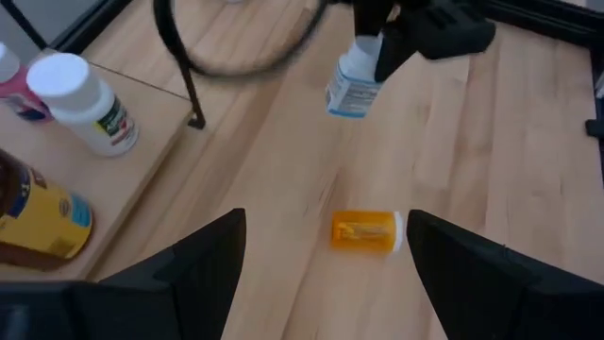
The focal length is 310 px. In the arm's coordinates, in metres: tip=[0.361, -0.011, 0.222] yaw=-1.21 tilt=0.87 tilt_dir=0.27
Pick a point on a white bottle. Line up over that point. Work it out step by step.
White bottle: pixel (70, 88)
Spot straight below the gripper: (292, 302)
Offset right in the picture ≈ -0.183 m
Offset up in the picture ≈ 0.133 m
Picture right, in the arm's axes = (cos(yaw), sin(yaw)) = (cos(-1.21), sin(-1.21)) = (0.353, -0.936)
Picture up, in the arm's axes = (-sin(yaw), cos(yaw)) = (0.936, 0.353)
Move = offset right * picture right + offset up * picture up = -0.183 * (0.353, -0.936) + 0.133 * (0.936, 0.353) = (0.060, 0.218) m
Target = tip + move = (0.361, -0.011) + (0.060, 0.218) = (0.421, 0.207) m
Length of the move = sqrt(0.060^2 + 0.218^2) = 0.226 m
Lined up before moving (within 0.02 m)? 0.226 >= 0.02, so no
